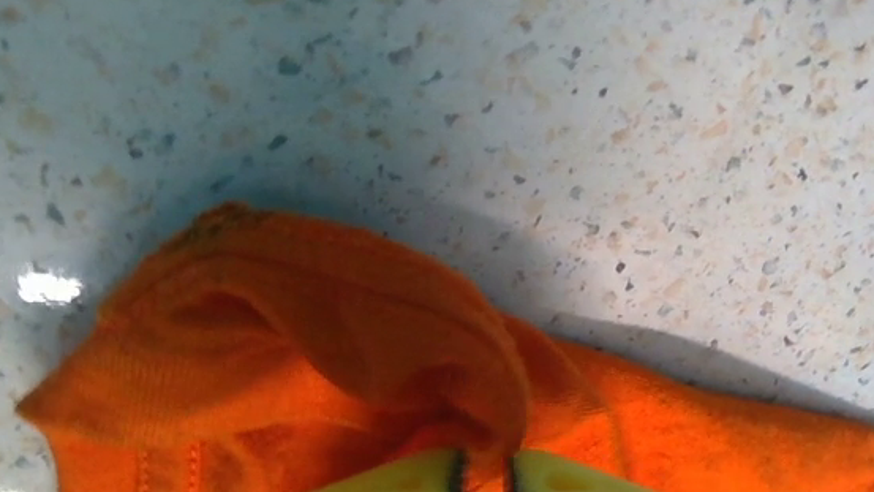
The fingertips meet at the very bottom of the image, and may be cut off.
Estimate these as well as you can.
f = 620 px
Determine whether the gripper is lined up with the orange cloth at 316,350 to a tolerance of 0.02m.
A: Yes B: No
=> B
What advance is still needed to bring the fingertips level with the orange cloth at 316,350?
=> 0.008m
